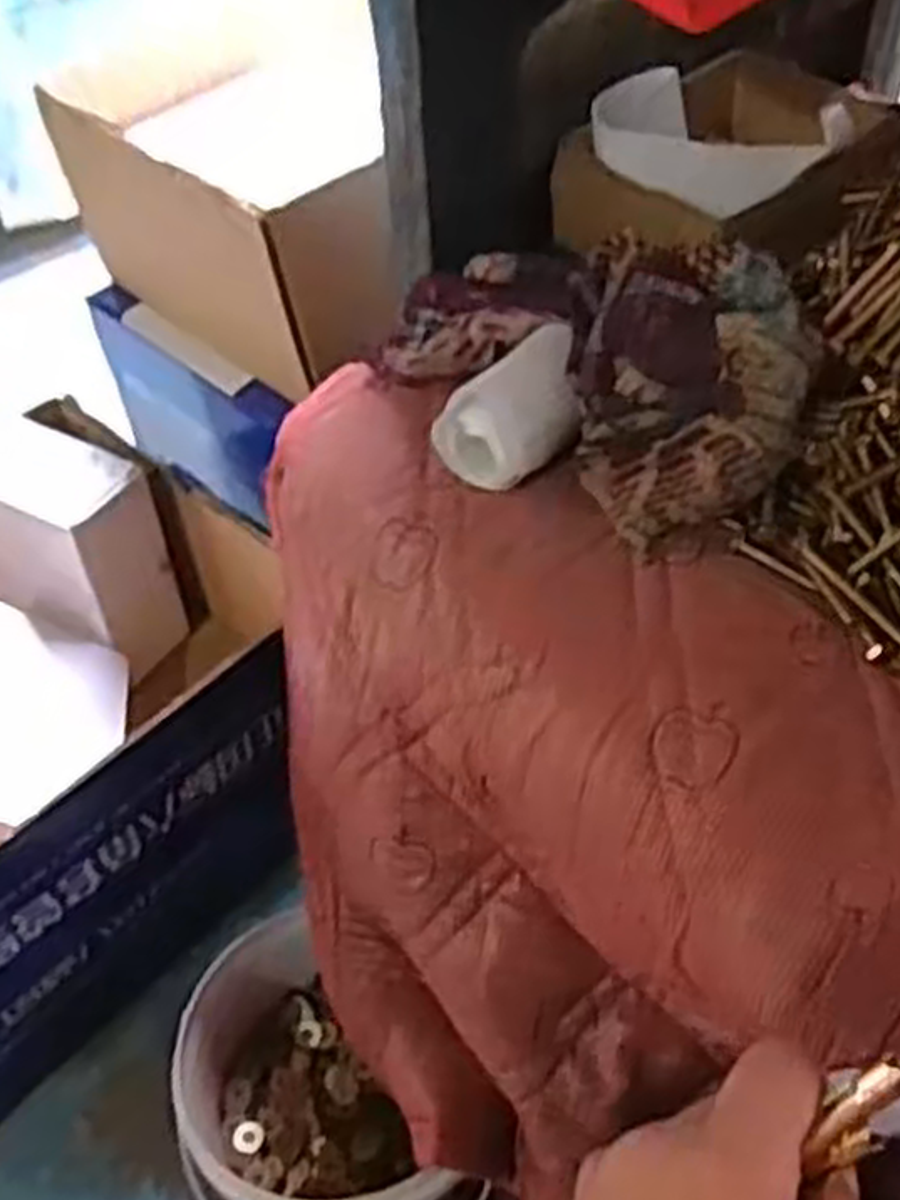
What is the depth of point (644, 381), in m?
0.614
